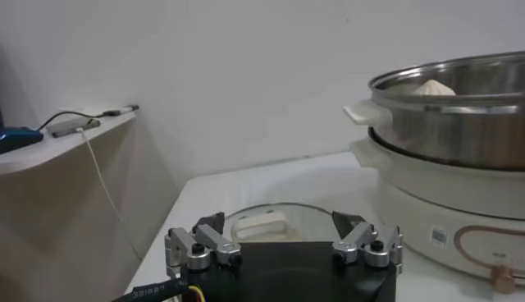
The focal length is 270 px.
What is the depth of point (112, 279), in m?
0.894
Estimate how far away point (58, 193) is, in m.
0.785
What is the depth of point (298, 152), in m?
0.740
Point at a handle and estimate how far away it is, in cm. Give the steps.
Position in the image: (372, 157)
Edge pixels: (361, 166), (377, 146)
Size in the image = √((377 − 361)² + (166 − 146)²) = 26 px
Actual size ≈ 3.7 cm
Depth = focal length × actual size / size in the image = 270 × 3.7 / 26 = 38.4 cm
